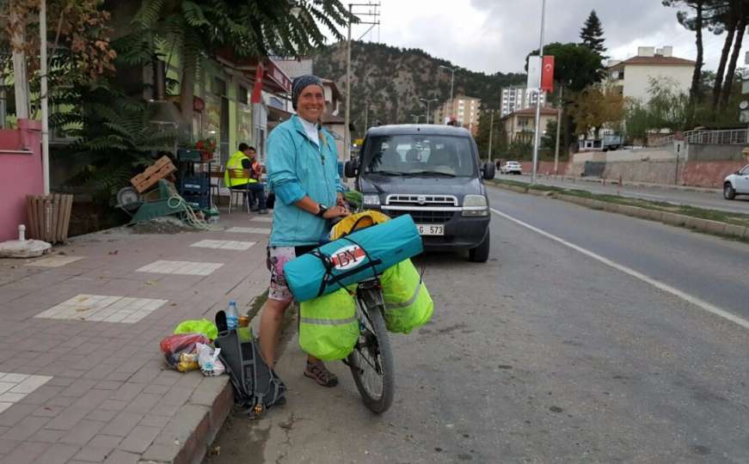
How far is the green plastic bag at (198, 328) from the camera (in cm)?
421.1
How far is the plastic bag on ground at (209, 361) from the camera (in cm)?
376.8
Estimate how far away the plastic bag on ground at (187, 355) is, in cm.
390.4
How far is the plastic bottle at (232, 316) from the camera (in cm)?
402.7
